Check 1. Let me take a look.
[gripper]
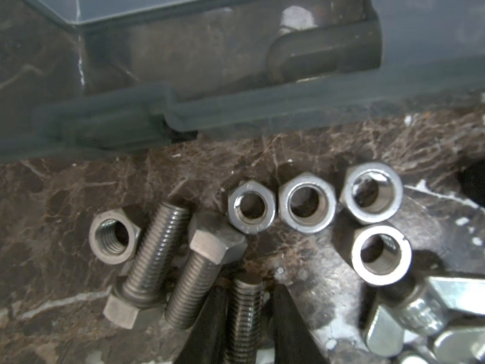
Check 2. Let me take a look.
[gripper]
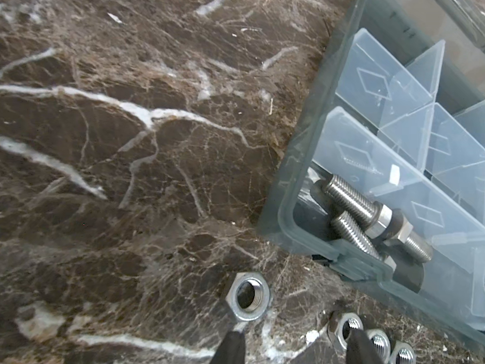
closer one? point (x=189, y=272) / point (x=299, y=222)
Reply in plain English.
Depth-wise, of point (x=189, y=272) and point (x=299, y=222), the nearer is point (x=189, y=272).
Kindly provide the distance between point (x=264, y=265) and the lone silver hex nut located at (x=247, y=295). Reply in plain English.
From point (x=264, y=265) to the lone silver hex nut located at (x=247, y=295) it is 1.9 cm.
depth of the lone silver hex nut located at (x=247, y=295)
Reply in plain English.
Along the camera's viewing axis, the lone silver hex nut located at (x=247, y=295) is 17.7 cm out.
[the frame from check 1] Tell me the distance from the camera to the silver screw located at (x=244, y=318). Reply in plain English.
The silver screw located at (x=244, y=318) sits 8.9 cm from the camera.
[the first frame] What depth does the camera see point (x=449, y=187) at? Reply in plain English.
The distance between the lens and point (x=449, y=187) is 8.9 cm.
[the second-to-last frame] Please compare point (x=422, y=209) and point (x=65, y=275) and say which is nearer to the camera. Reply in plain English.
Between point (x=422, y=209) and point (x=65, y=275), the one that comes first in depth is point (x=422, y=209).
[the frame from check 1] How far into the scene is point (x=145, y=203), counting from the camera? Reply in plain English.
The distance between the lens and point (x=145, y=203) is 10.8 cm.
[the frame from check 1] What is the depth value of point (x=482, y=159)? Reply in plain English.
Measured from the camera, point (x=482, y=159) is 8.5 cm away.
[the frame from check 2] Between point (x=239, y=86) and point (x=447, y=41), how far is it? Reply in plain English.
A string stretched from point (x=447, y=41) to point (x=239, y=86) would measure 29.7 cm.
